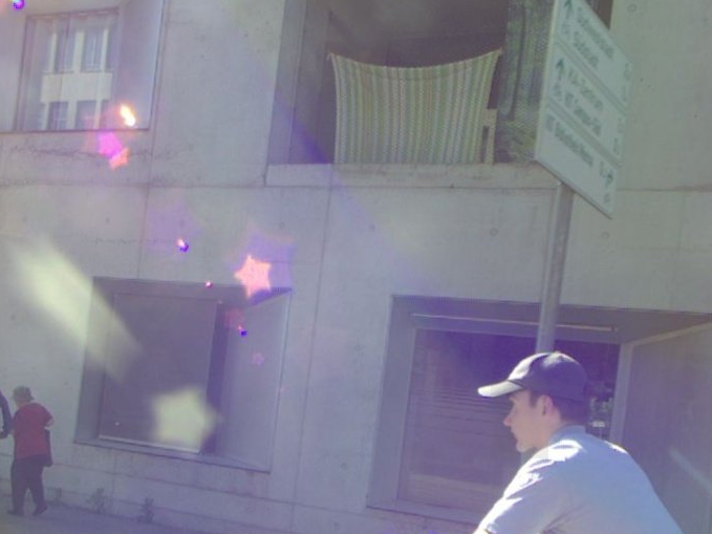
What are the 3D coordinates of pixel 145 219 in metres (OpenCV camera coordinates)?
(-2.48, -0.50, 12.19)

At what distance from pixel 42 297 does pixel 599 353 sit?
6.71 metres

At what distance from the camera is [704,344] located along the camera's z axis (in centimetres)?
949

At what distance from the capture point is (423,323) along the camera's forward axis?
36.0 feet

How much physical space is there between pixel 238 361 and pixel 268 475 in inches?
57.4

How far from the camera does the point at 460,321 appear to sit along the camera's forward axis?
1074cm

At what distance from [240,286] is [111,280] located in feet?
6.05

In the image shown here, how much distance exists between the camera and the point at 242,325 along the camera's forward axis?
38.9 feet

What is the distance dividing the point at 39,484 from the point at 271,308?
3167mm

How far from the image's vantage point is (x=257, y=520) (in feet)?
35.8

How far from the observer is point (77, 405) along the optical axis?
40.1ft

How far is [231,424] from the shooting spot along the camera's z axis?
11.7 metres

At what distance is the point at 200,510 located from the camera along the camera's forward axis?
11.2 meters

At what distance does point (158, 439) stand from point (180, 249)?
2.15 meters

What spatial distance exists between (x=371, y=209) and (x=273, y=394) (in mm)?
2169

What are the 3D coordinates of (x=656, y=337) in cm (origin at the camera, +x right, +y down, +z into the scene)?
(279, 66, 986)

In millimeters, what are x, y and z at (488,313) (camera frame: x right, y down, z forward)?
(1297, 467, 10418)

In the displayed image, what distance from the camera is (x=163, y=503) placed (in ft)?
37.6
